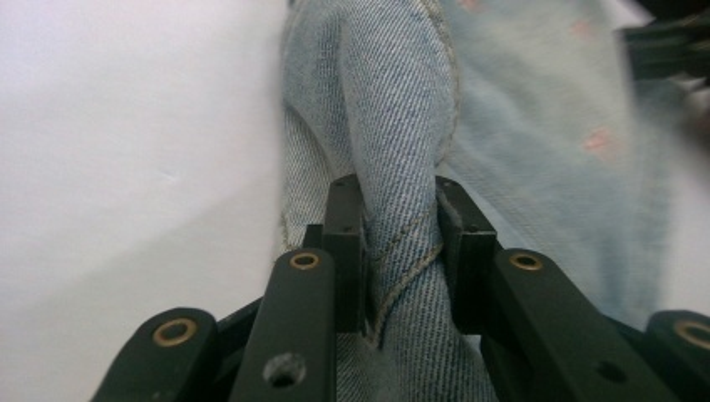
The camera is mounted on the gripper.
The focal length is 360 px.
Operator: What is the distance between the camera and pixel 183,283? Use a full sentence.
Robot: From where the picture was taken, pixel 183,283 is about 104 millimetres away.
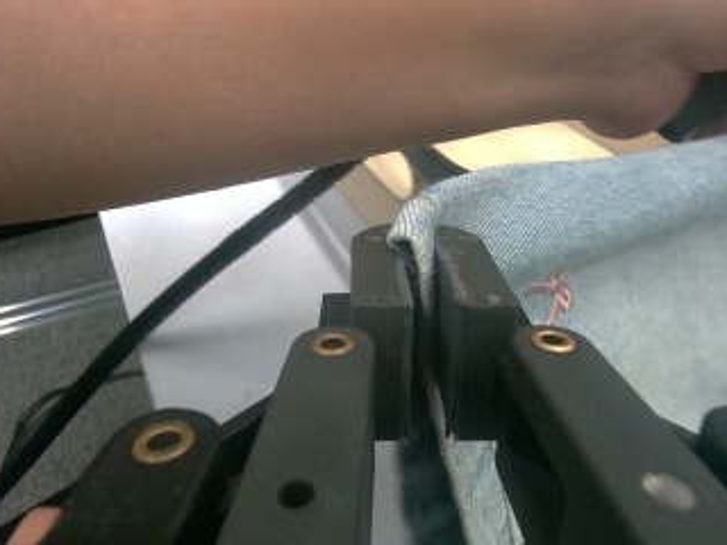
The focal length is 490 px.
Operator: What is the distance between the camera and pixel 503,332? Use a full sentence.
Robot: From where the picture was taken, pixel 503,332 is about 81 millimetres away.
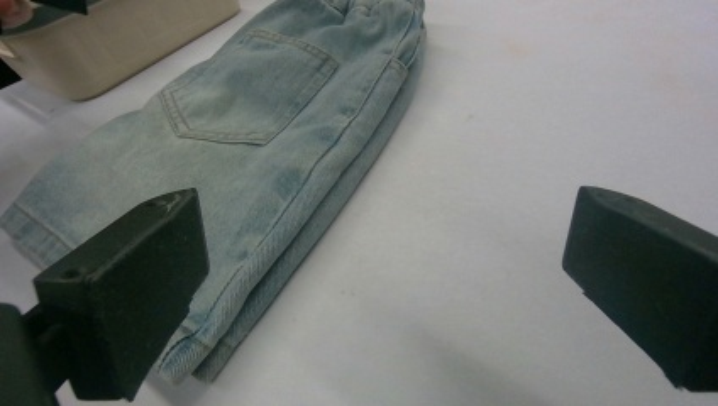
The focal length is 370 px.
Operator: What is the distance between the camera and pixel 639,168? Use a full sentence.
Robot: From where the picture was taken, pixel 639,168 is about 187 millimetres away.
